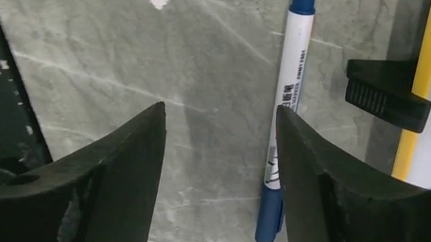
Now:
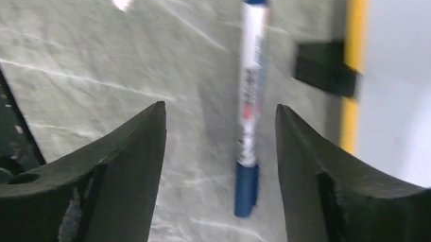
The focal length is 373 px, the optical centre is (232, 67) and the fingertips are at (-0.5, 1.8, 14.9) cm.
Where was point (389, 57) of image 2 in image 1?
out of view
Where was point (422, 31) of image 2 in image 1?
out of view
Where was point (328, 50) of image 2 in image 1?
[384, 72]
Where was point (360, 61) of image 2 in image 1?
[429, 87]
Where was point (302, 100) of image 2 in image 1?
[347, 123]
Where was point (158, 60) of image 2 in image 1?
[192, 67]
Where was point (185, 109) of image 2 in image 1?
[216, 123]
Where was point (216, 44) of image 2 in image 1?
[259, 55]
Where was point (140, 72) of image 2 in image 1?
[170, 78]
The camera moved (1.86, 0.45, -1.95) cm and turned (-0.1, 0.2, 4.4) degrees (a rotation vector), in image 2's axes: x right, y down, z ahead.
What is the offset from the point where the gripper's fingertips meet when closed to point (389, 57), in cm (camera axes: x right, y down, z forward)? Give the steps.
In image 1: out of view, so can't triangulate
Estimated depth ≈ 14.8 cm
Right of the camera = (x − centre x) × depth / focal length = (389 − 232) × 14.8 / 373 = 6.2 cm
Down from the camera = (y − centre y) × depth / focal length = (57 − 67) × 14.8 / 373 = -0.4 cm
Offset = (right, down, depth) − fingertips = (6.2, -0.4, 14.8) − (-0.5, 1.8, 14.9) = (6.7, -2.2, -0.1) cm
Would the fingertips close on that exact spot? no
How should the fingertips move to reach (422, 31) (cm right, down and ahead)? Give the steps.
In image 1: out of view, so can't triangulate
Estimated depth ≈ 13.6 cm
Right of the camera = (x − centre x) × depth / focal length = (422 − 232) × 13.6 / 373 = 6.9 cm
Down from the camera = (y − centre y) × depth / focal length = (31 − 67) × 13.6 / 373 = -1.3 cm
Offset = (right, down, depth) − fingertips = (6.9, -1.3, 13.6) − (-0.5, 1.8, 14.9) = (7.4, -3.1, -1.3) cm
Would the fingertips close on that exact spot? no
